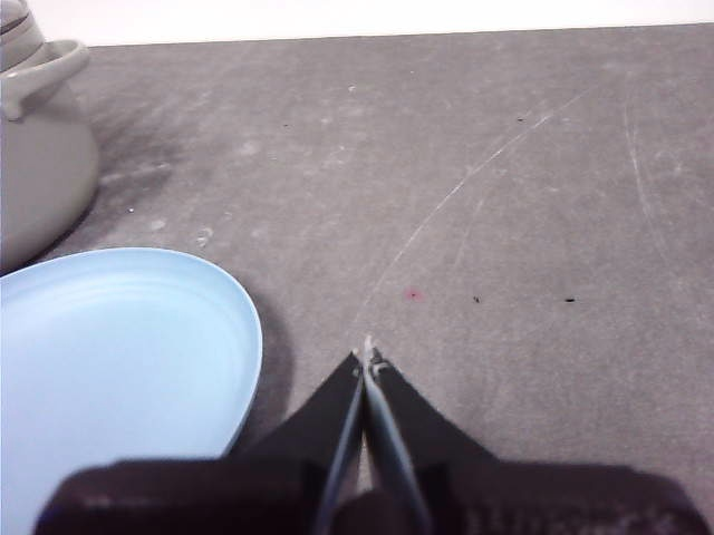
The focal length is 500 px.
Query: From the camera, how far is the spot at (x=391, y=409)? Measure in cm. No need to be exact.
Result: about 10 cm
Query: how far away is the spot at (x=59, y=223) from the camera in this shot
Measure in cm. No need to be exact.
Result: about 34 cm
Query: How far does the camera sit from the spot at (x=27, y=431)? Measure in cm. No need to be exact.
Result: about 24 cm
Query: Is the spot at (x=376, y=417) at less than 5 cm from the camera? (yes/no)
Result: no
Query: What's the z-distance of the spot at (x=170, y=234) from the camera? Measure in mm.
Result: about 364 mm
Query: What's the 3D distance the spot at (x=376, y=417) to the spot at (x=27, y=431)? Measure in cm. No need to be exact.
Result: about 21 cm
